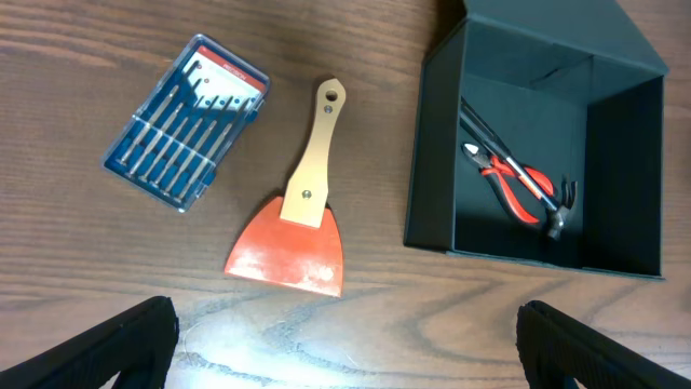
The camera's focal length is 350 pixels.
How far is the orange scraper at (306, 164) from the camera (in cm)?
29.4
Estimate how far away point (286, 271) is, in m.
0.284
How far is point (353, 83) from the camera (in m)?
0.324
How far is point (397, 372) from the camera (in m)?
0.306
